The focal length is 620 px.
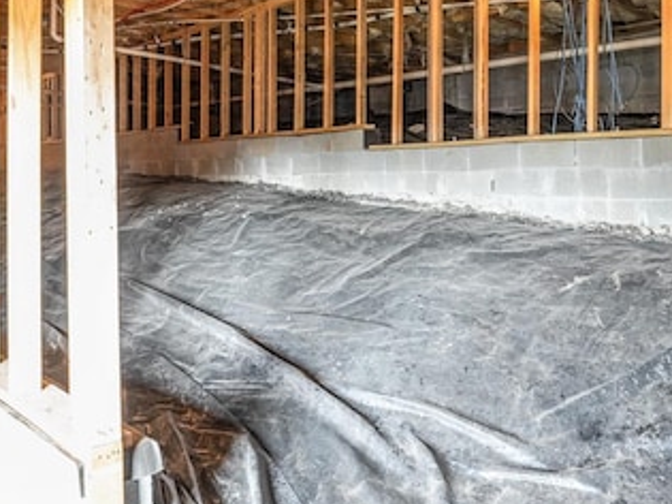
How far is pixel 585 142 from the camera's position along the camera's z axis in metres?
3.47

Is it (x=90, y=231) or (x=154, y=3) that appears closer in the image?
(x=90, y=231)

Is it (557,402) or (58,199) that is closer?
(557,402)

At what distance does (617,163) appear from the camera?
11.1 ft

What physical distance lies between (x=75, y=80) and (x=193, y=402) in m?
1.14

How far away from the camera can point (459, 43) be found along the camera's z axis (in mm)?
6438

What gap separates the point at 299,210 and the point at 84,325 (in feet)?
9.43

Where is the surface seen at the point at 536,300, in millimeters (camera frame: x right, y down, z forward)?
(786, 180, 2553)

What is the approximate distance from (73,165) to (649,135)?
2.99m

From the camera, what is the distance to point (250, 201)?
4391 millimetres

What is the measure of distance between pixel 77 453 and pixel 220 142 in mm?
4476

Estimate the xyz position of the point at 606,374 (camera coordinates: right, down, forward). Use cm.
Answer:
(84, 37, 205)

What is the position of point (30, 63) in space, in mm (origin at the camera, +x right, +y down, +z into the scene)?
(-762, -472, 1441)

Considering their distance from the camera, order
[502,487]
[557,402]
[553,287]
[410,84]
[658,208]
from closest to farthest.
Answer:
[502,487], [557,402], [553,287], [658,208], [410,84]

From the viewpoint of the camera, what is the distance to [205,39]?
5.49 metres

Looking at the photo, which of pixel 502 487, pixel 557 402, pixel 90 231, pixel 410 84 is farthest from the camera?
pixel 410 84

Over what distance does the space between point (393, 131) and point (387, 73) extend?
3.31 meters

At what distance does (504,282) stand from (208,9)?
151 inches

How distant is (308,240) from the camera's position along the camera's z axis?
348 cm

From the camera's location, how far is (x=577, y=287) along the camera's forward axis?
2.63 meters

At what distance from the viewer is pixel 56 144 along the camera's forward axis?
7107mm

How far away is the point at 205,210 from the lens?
13.9 feet

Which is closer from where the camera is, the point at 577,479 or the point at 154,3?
the point at 577,479
